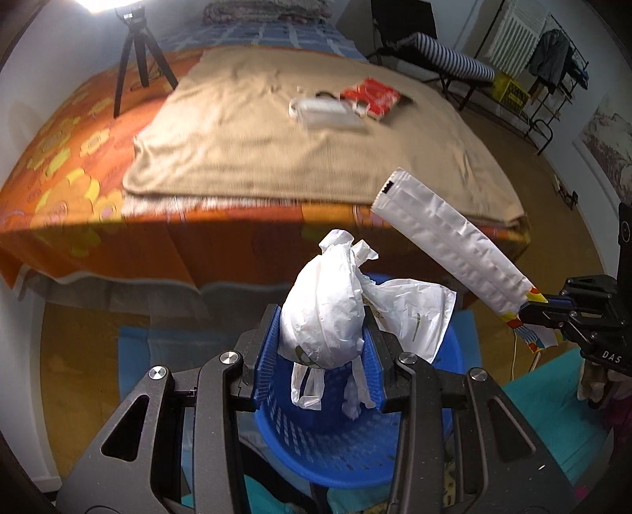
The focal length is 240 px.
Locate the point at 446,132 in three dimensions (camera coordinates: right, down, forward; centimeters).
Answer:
(27.3, -24.7, 41.4)

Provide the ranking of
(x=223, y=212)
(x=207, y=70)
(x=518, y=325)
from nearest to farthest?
(x=518, y=325), (x=223, y=212), (x=207, y=70)

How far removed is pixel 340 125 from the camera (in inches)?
12.13

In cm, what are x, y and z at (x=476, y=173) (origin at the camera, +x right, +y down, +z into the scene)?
(29.2, -14.0, 35.9)

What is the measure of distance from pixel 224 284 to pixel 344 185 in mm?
234

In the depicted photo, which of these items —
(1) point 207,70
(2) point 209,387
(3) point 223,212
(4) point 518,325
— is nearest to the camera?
(2) point 209,387

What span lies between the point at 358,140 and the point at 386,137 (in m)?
0.057

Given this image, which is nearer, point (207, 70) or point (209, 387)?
point (209, 387)

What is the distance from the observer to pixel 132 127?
0.874 feet

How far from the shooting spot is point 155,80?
35.0 cm

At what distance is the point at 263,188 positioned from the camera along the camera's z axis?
0.795 ft

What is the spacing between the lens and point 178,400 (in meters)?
0.063

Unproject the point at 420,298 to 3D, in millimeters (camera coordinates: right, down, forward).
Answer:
(70, 32, 151)

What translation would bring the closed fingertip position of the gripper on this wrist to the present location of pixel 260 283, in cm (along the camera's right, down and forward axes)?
(-8.5, 1.5, 23.3)

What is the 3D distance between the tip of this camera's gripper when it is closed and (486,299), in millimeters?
130

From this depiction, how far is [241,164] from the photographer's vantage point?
0.249 metres

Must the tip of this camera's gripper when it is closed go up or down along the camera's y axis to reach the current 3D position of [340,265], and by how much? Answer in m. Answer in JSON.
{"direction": "up", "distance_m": 0.028}

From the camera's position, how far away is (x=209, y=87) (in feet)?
1.029

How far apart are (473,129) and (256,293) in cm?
176.9

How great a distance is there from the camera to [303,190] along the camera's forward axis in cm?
25.1

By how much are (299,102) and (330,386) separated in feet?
1.613

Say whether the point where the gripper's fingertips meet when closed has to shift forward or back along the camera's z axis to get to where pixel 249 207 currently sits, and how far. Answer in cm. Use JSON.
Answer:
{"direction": "forward", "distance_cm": 10.2}

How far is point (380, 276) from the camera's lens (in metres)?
0.281

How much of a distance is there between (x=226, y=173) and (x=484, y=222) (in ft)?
1.198

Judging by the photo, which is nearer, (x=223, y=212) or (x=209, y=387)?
(x=209, y=387)

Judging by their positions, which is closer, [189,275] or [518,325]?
[518,325]

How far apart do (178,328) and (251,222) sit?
34.5 cm
